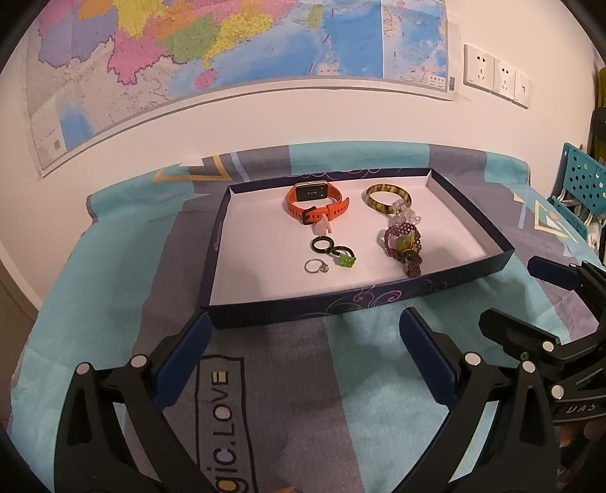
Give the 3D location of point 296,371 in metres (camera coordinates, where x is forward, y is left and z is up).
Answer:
(0.144, 0.006, -0.087)

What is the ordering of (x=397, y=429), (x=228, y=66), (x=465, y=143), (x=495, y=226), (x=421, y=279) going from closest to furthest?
(x=397, y=429), (x=421, y=279), (x=495, y=226), (x=228, y=66), (x=465, y=143)

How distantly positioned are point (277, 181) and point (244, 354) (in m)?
0.214

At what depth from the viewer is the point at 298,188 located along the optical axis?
0.285m

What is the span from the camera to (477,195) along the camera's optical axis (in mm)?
303

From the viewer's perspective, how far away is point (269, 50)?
25.1cm

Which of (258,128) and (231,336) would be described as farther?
(258,128)

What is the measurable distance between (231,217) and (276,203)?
6.0cm

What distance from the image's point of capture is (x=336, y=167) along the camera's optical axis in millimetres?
365

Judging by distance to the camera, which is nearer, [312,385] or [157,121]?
[312,385]

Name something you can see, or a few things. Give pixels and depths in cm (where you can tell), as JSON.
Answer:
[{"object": "silver ring", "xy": [315, 266]}, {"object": "orange watch", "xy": [316, 203]}, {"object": "amber bangle", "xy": [386, 197]}, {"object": "shallow dark-blue box", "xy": [379, 300], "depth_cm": 17.0}, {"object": "clear bead bracelet", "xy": [407, 216]}, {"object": "green-stone ring", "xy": [345, 259]}]

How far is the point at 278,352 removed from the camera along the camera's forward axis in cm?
15.5

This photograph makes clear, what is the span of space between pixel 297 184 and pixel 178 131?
0.231 metres

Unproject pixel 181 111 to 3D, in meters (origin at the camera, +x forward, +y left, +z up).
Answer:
(0.291, 0.198, 0.214)

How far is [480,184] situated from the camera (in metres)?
0.330

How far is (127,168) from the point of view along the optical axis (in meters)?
0.328

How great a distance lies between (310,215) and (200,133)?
242 mm

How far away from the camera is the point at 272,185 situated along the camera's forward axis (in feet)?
0.967
